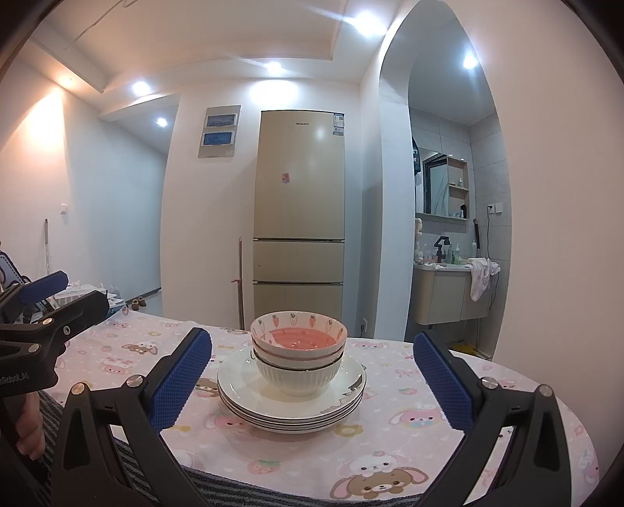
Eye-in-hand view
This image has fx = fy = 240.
Looking at this photo, would you say the spot at pixel (383,453) is nearer to the camera than the spot at pixel (161,128)?
A: Yes B: No
A: Yes
What's the depth to the spot at pixel (446,153)?
A: 3.72 m B: 1.89 m C: 7.34 m
B: 1.89 m
Say how far the spot at pixel (446,153) is from the spot at pixel (383,453).
A: 2.45 m B: 0.89 m C: 0.54 m D: 1.48 m
A: 2.45 m
Distance of the spot at pixel (247,211) relative to the spot at pixel (455,306)?
A: 1.73 m B: 3.56 m C: 0.41 m D: 0.84 m
A: 1.73 m
From this vantage point, how far off is the spot at pixel (247,211)?
A: 0.81 m B: 1.77 m
B: 1.77 m
dist the spot at pixel (292,384) to the spot at pixel (315,245)?
A: 0.40 m B: 0.24 m C: 0.67 m D: 1.12 m
D: 1.12 m
Tell me the distance from the camera to the spot at pixel (315,245).
A: 1.35 m B: 0.76 m
A: 1.35 m
I want to know how far the spot at pixel (455,306) is from the camera.
A: 0.93 m B: 1.53 m
B: 1.53 m
